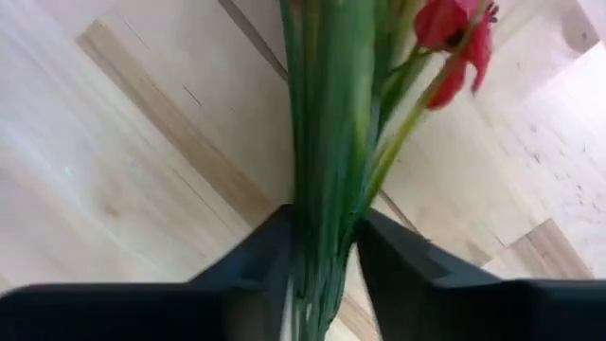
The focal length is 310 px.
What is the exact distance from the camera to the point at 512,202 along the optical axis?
11.2 centimetres

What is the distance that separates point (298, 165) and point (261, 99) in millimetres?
26

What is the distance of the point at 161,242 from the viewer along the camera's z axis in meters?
0.117

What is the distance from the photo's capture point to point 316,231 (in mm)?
102

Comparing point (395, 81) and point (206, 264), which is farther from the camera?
point (206, 264)

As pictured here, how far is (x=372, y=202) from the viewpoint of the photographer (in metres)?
0.111

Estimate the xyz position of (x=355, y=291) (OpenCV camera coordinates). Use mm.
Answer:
(21, 48, 120)

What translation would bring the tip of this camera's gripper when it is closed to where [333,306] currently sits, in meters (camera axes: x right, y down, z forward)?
(0.001, 0.032, 0.004)

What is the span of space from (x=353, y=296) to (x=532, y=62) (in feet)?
0.343

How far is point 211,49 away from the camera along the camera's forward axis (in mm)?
102

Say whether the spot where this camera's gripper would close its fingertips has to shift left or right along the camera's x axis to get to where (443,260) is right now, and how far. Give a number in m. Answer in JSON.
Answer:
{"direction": "right", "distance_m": 0.020}

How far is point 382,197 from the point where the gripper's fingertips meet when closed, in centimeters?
2.1

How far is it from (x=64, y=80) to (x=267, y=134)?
72 mm

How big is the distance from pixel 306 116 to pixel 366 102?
1.9cm

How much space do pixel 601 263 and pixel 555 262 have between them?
0.057 feet

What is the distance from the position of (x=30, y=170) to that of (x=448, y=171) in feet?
0.496

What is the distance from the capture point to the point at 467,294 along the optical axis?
0.157ft

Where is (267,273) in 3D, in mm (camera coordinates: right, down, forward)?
(-7, 21, 61)

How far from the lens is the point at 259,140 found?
10.8cm

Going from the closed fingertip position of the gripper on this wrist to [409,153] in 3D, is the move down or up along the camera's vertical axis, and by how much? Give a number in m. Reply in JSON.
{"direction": "up", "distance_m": 0.024}

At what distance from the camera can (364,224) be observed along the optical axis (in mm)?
94

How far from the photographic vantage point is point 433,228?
0.376 feet

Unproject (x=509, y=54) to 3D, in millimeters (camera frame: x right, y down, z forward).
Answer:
(69, -38, 101)
